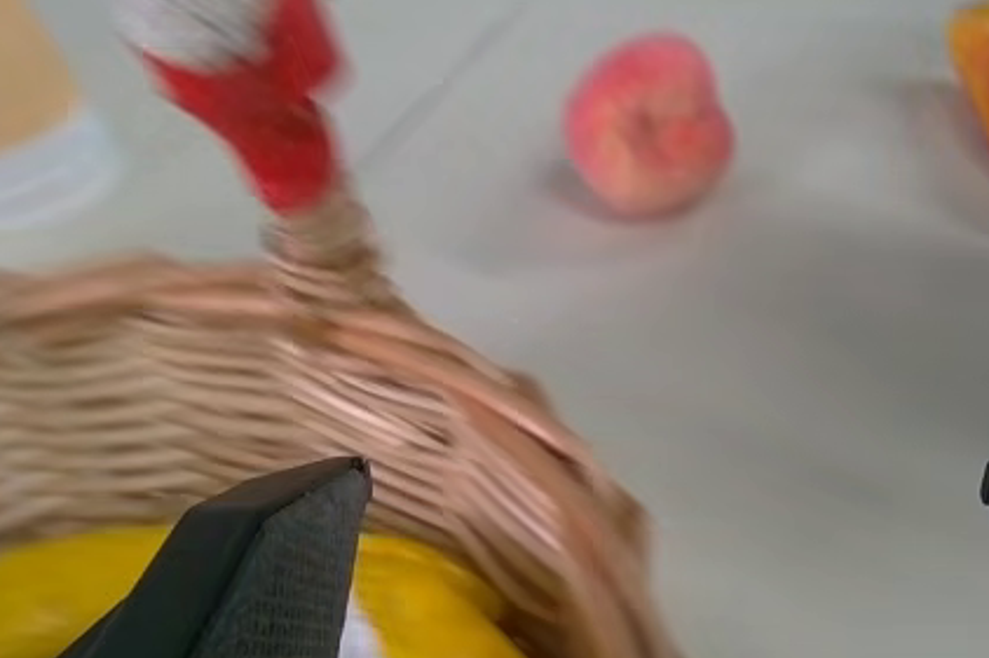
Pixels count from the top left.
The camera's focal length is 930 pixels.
Direction check: does moving the peach to the wicker basket located at (94, 396) mean going left or right in the image?
=> left
As seen in the frame, should the peach be carried up or down to reach the wicker basket located at (94, 396)?
=> down
If the peach were pushed to the wicker basket located at (94, 396), would it move closer to the viewer or farther from the viewer?
=> closer
Does the width of the peach exceed 10 centimeters? (yes/no)
=> No.
